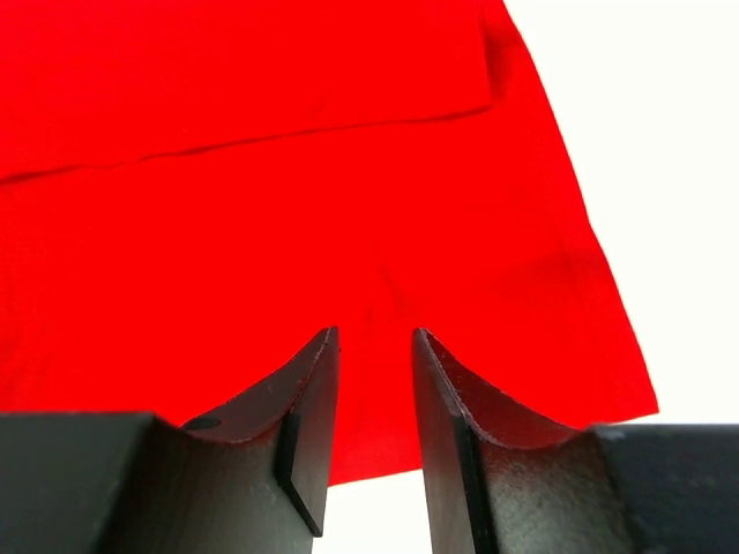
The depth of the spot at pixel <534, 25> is 20.1 centimeters.
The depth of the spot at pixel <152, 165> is 23.8 centimeters.
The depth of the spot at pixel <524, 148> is 21.1 centimeters.
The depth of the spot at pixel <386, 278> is 23.7 centimeters.
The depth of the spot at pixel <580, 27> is 19.8 centimeters.
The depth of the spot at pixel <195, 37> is 21.8 centimeters.
